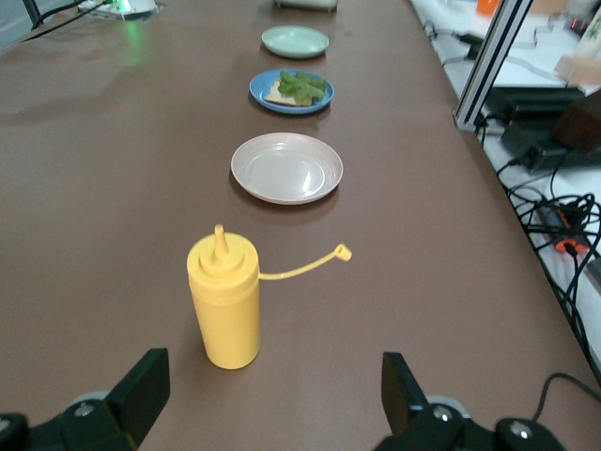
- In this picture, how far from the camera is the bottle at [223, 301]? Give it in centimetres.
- 30.5 centimetres.
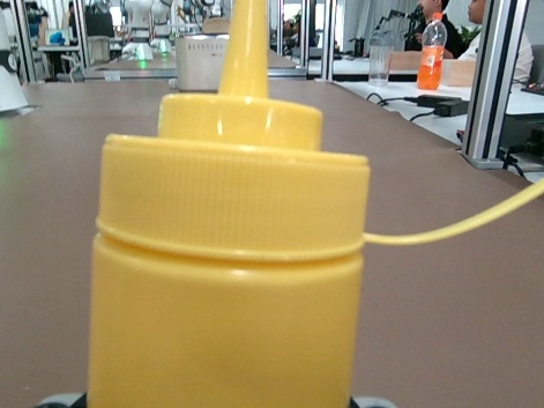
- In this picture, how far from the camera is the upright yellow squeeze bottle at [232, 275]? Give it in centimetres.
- 8.1 centimetres.
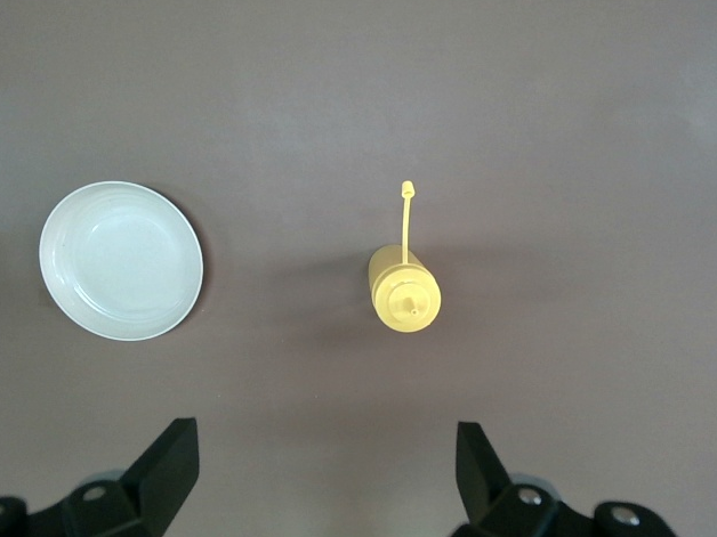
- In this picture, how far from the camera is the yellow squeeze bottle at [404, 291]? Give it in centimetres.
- 39.9 centimetres.
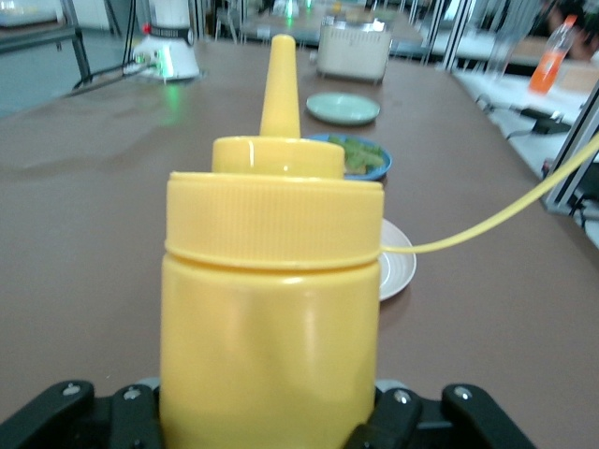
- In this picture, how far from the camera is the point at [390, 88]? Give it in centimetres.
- 128.0 centimetres.
